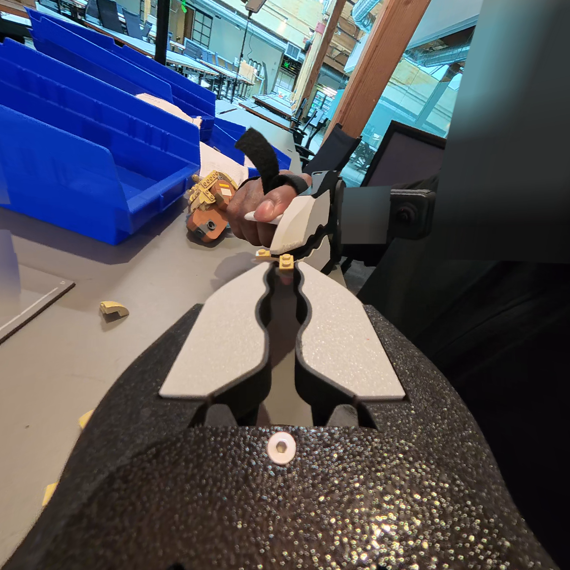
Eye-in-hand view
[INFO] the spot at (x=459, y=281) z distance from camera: 228 millimeters
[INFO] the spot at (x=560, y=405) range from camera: 144 millimeters
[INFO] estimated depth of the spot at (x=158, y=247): 279 millimeters
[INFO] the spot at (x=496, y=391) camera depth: 169 millimeters
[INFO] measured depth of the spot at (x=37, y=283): 189 millimeters
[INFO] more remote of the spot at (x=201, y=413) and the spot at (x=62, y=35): The spot at (x=62, y=35)
